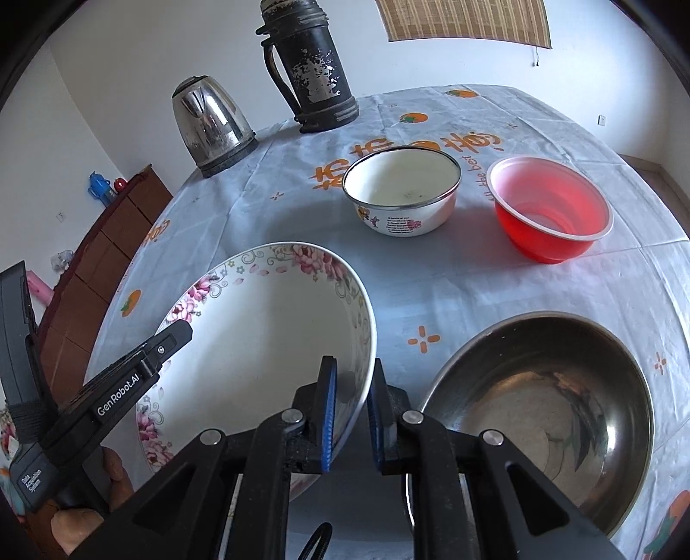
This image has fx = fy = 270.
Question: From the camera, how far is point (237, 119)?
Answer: 46.9 cm

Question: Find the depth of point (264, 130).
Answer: 61.6 cm

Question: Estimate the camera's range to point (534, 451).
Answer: 10.0 cm

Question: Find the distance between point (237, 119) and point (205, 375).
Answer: 57.0 cm

